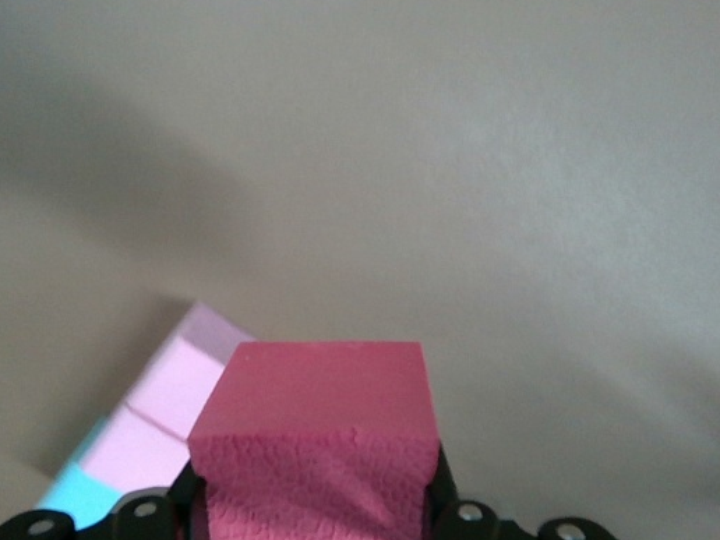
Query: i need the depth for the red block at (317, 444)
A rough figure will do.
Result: Estimated at 5 inches.
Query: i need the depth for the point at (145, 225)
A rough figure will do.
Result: Estimated at 15 inches.
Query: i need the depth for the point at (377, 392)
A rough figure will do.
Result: Estimated at 6 inches.
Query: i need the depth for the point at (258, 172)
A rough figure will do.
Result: Estimated at 14 inches.
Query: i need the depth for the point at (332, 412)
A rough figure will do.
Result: Estimated at 5 inches.
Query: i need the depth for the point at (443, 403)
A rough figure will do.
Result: Estimated at 17 inches.
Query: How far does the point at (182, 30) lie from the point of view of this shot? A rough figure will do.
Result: 13 inches from the camera.
